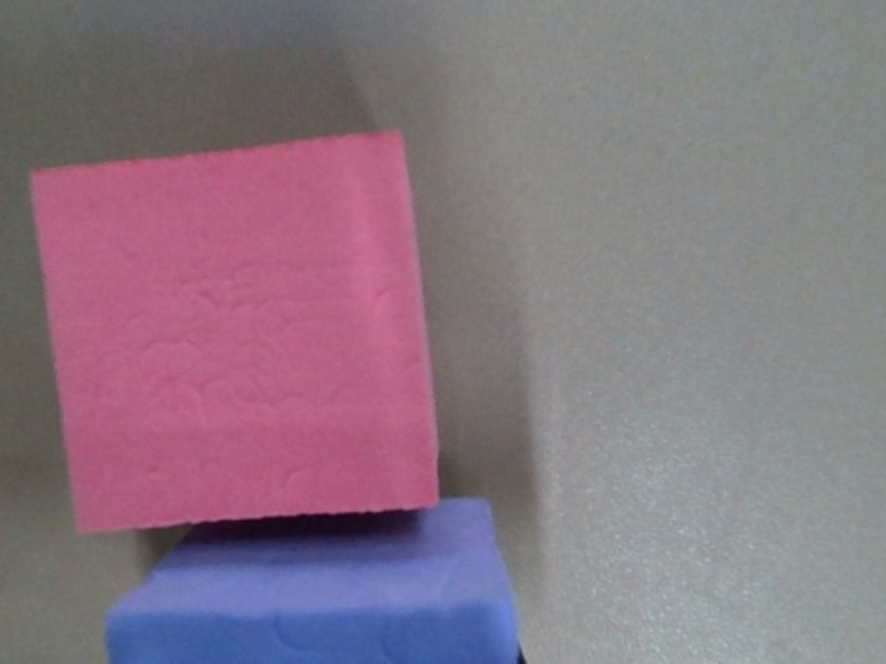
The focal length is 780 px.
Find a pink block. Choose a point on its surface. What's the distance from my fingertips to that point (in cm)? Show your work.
Where the fingertips would meet: pixel (345, 661), depth ≈ 16.4 cm
Pink block: pixel (235, 295), depth ≈ 12.0 cm
Forward = object depth − fingertip depth = 12.0 − 16.4 = -4.4 cm
Right of the fingertips ≈ -1.4 cm
Down from the fingertips ≈ -7.3 cm
Distance = √(forward² + right² + down²) = √((-4.4)² + (-1.4)² + (-7.3)²) = 8.6 cm
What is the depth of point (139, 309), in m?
0.121
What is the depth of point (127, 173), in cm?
12.0
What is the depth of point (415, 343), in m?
0.123
